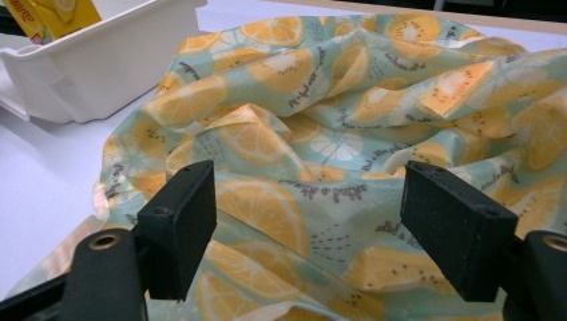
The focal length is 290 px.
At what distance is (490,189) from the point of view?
14.6 cm

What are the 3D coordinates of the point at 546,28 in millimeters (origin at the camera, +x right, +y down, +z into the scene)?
(316, -158, 348)

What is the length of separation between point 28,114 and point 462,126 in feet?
1.13

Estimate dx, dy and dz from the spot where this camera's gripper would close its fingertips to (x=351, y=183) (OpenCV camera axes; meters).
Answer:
(0.018, 0.003, 0.001)

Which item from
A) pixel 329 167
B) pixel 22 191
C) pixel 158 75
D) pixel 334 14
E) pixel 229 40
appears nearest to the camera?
pixel 329 167

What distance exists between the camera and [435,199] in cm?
8.0

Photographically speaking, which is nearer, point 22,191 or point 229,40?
point 229,40

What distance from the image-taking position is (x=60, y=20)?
0.27m

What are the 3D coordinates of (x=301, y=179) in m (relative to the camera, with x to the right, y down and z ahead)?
(0.009, 0.009, 0.140)

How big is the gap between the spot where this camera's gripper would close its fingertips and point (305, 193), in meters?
0.008

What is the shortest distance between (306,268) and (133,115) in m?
0.13

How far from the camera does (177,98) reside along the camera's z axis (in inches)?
6.48

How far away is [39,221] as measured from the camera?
0.675 feet

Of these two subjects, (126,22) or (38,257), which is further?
(126,22)

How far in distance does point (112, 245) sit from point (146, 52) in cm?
27.7

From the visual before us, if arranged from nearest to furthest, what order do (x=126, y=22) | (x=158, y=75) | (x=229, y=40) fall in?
(x=229, y=40)
(x=126, y=22)
(x=158, y=75)

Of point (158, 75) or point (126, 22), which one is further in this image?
point (158, 75)

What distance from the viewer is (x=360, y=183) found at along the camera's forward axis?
114 millimetres

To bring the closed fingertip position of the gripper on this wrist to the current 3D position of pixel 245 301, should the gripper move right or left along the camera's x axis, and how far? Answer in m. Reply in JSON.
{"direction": "left", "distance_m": 0.022}

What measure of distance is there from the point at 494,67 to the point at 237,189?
15.2 centimetres

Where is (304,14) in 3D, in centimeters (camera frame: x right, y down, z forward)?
(3.2, -21.7, 43.0)

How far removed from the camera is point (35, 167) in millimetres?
246

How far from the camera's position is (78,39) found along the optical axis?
231 millimetres

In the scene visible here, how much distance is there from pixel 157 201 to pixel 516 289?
84 mm

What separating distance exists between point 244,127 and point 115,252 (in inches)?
3.92

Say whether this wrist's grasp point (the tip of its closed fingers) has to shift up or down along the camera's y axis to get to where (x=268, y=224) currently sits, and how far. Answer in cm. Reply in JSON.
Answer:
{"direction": "down", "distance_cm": 2.0}

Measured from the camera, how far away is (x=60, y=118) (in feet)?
0.90
